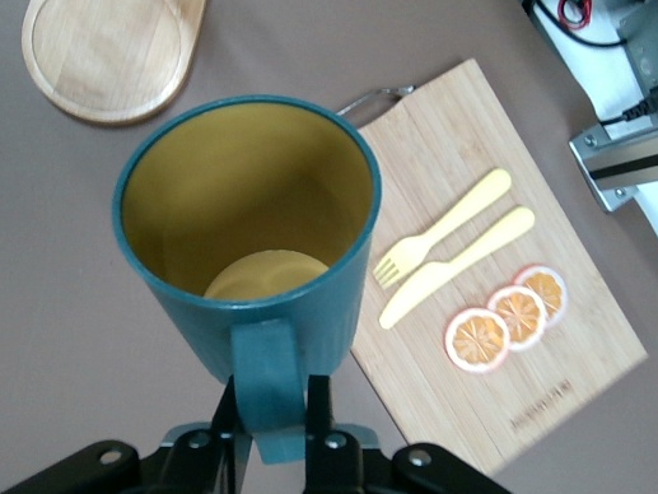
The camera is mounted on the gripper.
What is the range offset of the spot at pixel (556, 493) behind the spot at pixel (73, 203)? about 7.6 cm
Compared with the spot at pixel (108, 75), is the spot at pixel (624, 269) farther from the camera? Return a boolean. true
Does the camera see the spot at pixel (245, 120) at a greater distance than the spot at pixel (648, 418)? Return a boolean. false
How far is the spot at pixel (245, 120) located from the spot at pixel (624, 269)? about 46.7 cm
how about the spot at pixel (642, 331), is it farther than 20 cm from the camera
Return a boolean. true
